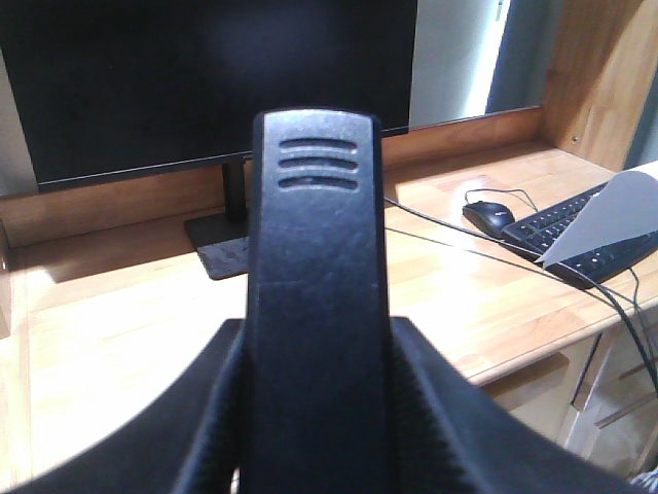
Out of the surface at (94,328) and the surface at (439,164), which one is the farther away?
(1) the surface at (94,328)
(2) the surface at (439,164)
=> 2
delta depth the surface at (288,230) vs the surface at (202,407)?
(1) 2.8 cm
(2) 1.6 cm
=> 1
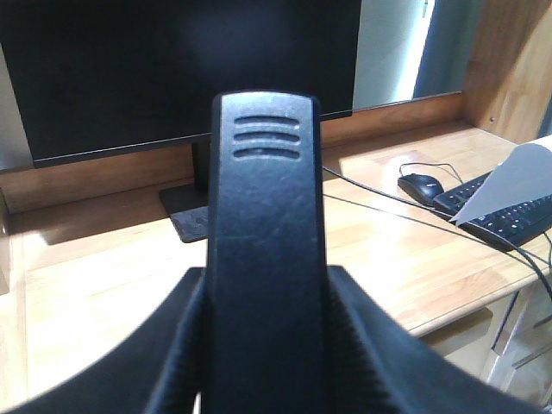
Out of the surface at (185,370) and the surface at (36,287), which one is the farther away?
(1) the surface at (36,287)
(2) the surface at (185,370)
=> 1
